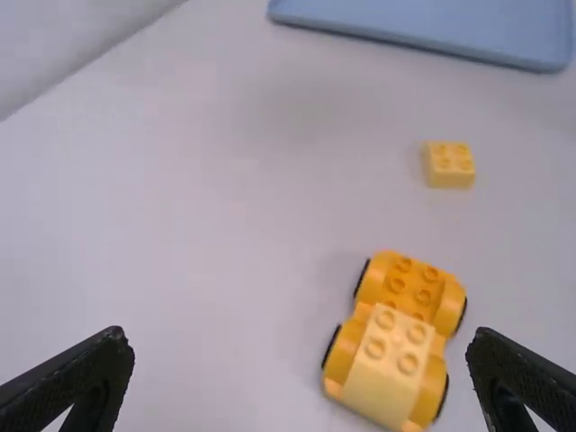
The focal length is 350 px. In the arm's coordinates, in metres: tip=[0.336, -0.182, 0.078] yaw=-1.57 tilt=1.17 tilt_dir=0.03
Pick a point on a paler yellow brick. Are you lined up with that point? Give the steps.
Paler yellow brick: pixel (387, 364)
Where the gripper would land if lowered straight down: (312, 429)
Offset right in the image: about 0.037 m
Offset up in the image: about 0.020 m
Image right, in the arm's axes = (cos(yaw), sin(yaw)) = (cos(-1.57), sin(-1.57)) = (0.001, -1.000)
Image up, in the arm's axes = (-sin(yaw), cos(yaw)) = (1.000, 0.001)
Move = offset right * image right + offset up * image up = 0.037 * (0.001, -1.000) + 0.020 * (1.000, 0.001) = (0.020, -0.037) m
New position = tip + move = (0.336, -0.182) + (0.020, -0.037) = (0.356, -0.219) m
Length of the move = sqrt(0.020^2 + (-0.037)^2) = 0.042 m
Lined up (within 0.02 m)? 0.042 >= 0.02, so no
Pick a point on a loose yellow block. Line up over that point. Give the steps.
Loose yellow block: pixel (449, 164)
Where the gripper would land if lowered straight down: (312, 429)
Offset right in the image: about 0.113 m
Offset up in the image: about 0.176 m
Image right, in the arm's axes = (cos(yaw), sin(yaw)) = (cos(-1.57), sin(-1.57)) = (0.001, -1.000)
Image up, in the arm's axes = (-sin(yaw), cos(yaw)) = (1.000, 0.001)
Move = offset right * image right + offset up * image up = 0.113 * (0.001, -1.000) + 0.176 * (1.000, 0.001) = (0.176, -0.113) m
New position = tip + move = (0.336, -0.182) + (0.176, -0.113) = (0.512, -0.295) m
Length of the move = sqrt(0.176^2 + (-0.113)^2) = 0.209 m
Lined up before the move (within 0.02 m)? 0.209 >= 0.02, so no
